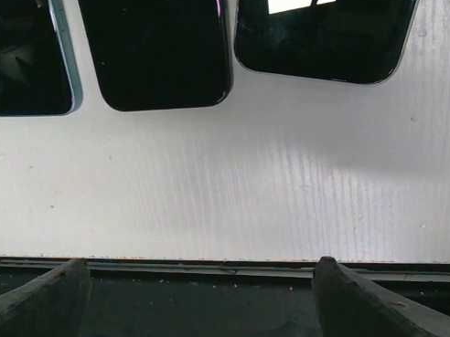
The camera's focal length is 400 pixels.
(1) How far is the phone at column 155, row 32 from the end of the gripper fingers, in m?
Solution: Roughly 0.11 m
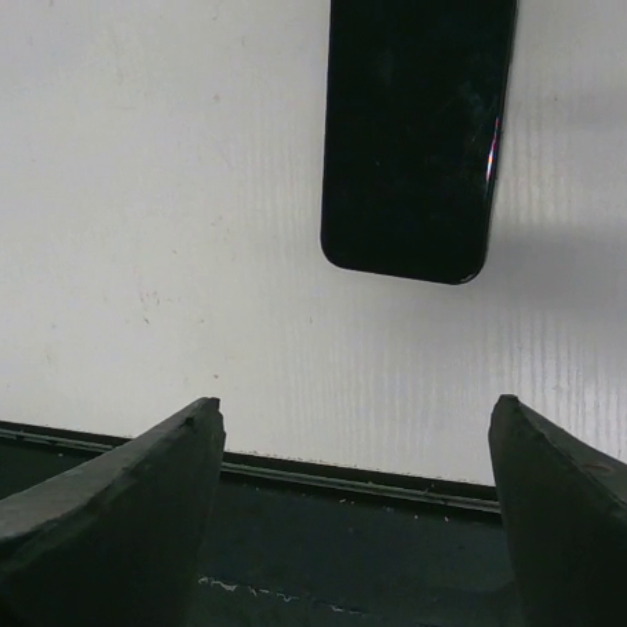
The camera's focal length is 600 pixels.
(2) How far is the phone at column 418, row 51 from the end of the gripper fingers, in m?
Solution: Roughly 0.14 m
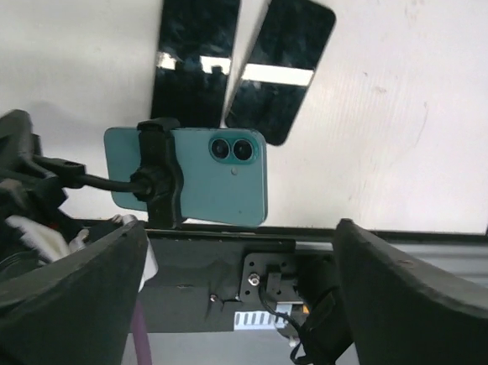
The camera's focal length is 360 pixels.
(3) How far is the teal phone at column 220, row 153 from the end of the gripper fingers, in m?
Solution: Roughly 0.11 m
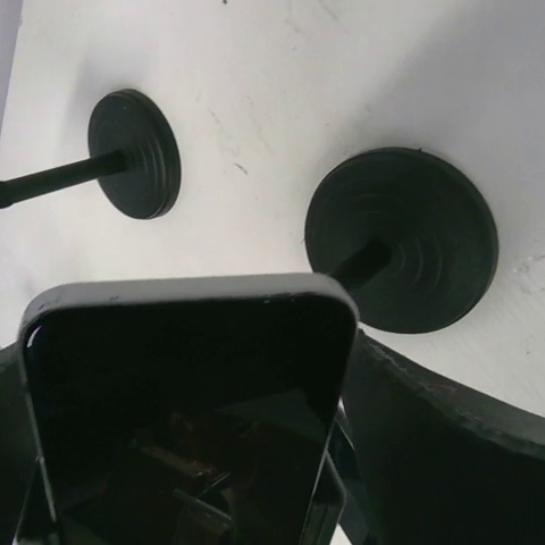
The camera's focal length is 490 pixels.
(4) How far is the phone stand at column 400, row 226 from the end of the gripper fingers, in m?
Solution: Roughly 0.17 m
